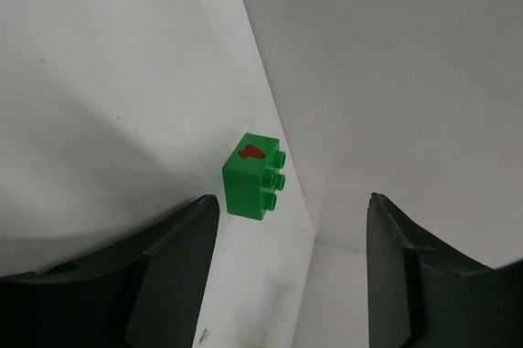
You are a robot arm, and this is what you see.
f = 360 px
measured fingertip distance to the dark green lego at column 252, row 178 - 2.6 centimeters
